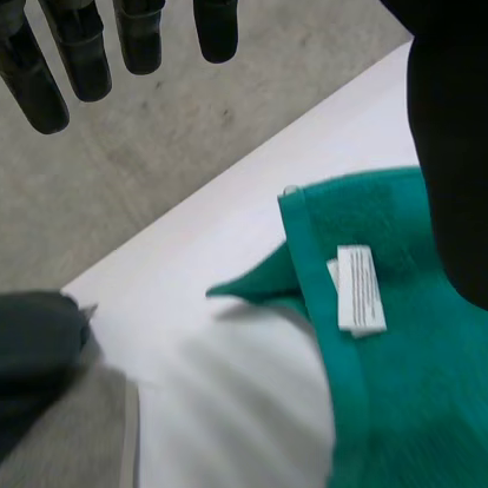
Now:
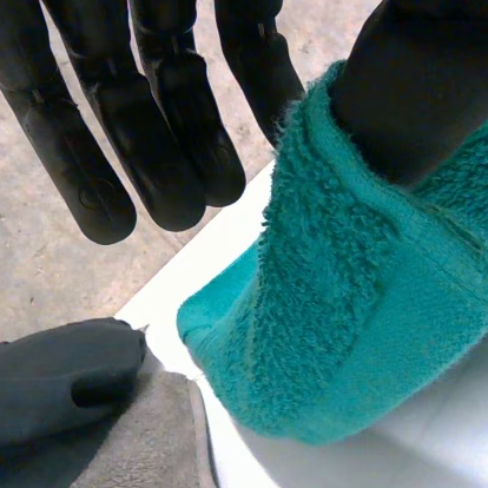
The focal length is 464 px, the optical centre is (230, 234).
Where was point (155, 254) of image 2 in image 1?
[115, 229]
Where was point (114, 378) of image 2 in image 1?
[46, 369]
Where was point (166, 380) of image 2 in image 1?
[104, 374]
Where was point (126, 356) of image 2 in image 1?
[63, 345]
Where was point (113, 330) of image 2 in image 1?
[55, 312]
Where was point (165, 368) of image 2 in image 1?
[106, 359]
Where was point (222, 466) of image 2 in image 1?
[146, 482]
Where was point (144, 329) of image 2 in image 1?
[90, 311]
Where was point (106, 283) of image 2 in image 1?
[60, 252]
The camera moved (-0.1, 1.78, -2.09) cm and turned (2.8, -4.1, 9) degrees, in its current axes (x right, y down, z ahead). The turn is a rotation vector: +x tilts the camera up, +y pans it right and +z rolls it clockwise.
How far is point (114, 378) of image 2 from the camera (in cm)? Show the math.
Match in image 1: (46, 369)
Lens distortion: small
Without the rotation = (46, 369) rotated by (-2.8, 4.1, -9) degrees = (105, 415)
Disparity in y = 415 − 378 = 37 px
Pixels from centre = 415 − 234 = 181 px
Depth = (focal length × move down − pixels from centre × move ahead) ÷ disparity = (464 × 1.78 − 181 × (-2.09)) ÷ 37 = (825.92 − (-378.29)) ÷ 37 = 1204.21 ÷ 37 = 32.5 cm
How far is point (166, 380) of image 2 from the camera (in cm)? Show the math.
Match in image 1: (104, 374)
Lens distortion: small
Without the rotation = (104, 374) rotated by (-2.8, 4.1, -9) degrees = (162, 412)
Disparity in y = 412 − 380 = 32 px
Pixels from centre = 412 − 234 = 178 px
Depth = (focal length × move down − pixels from centre × move ahead) ÷ disparity = (464 × 1.78 − 178 × (-2.09)) ÷ 32 = (825.92 − (-372.02)) ÷ 32 = 1197.94 ÷ 32 = 37.4 cm
